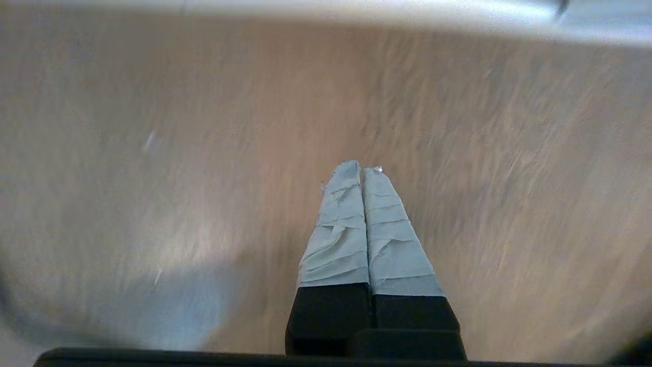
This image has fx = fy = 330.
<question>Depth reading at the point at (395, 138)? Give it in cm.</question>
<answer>42.2 cm</answer>
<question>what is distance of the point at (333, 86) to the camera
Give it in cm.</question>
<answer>35.5 cm</answer>
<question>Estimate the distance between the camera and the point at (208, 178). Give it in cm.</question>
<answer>32.5 cm</answer>
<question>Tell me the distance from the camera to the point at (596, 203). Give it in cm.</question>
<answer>78.8 cm</answer>
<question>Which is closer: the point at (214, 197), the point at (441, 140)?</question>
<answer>the point at (214, 197)</answer>
